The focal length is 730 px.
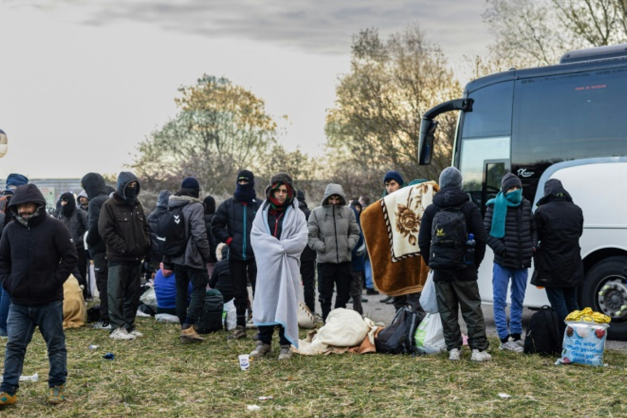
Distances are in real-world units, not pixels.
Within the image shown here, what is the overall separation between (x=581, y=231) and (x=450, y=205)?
188cm

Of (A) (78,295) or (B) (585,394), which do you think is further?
(A) (78,295)

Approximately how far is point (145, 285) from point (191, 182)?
3.64 meters

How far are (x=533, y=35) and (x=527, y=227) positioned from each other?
1772 cm

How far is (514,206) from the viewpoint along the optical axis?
8434 millimetres

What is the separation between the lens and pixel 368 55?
29308 mm

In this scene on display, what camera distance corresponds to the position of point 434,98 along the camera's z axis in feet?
92.2

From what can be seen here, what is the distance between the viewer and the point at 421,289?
30.8 feet

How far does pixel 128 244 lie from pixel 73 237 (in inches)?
136

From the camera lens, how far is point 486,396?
6.23 metres

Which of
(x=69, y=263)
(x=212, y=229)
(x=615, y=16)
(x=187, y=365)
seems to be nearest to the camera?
(x=69, y=263)

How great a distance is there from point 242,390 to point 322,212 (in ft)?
11.8

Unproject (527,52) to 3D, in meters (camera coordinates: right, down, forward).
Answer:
(7.22, -5.27, 24.71)

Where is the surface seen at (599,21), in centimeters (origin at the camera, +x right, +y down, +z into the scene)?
(870, -572, 2228)

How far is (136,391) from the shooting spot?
666 centimetres

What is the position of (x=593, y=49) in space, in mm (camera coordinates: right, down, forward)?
(4125, -2347, 10782)

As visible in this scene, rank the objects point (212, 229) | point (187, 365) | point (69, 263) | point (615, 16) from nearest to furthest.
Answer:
1. point (69, 263)
2. point (187, 365)
3. point (212, 229)
4. point (615, 16)

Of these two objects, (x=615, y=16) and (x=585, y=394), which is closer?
(x=585, y=394)

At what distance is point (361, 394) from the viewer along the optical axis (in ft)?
20.8

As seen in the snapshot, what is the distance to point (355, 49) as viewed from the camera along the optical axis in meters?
29.6

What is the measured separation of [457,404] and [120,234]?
16.9ft

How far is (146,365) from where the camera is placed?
7896 millimetres

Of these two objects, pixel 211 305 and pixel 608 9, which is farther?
pixel 608 9
